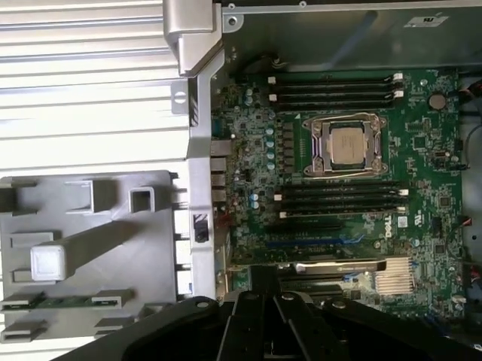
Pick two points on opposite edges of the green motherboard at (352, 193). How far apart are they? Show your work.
True size ~ 28.5 cm
Edge pixels: (226, 195), (461, 193)
Size in the image = sqrt((461 - 226)**2 + (195 - 193)**2) = 235 px
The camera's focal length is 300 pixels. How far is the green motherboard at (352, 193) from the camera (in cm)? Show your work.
Distance = focal length * true size / size in the image = 300 * 28.5 / 235 = 36.4 cm
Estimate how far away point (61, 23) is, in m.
0.379
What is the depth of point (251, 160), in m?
0.358
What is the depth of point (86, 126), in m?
0.379
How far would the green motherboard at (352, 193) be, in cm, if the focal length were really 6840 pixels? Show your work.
Distance = focal length * true size / size in the image = 6840 * 28.5 / 235 = 829.5 cm
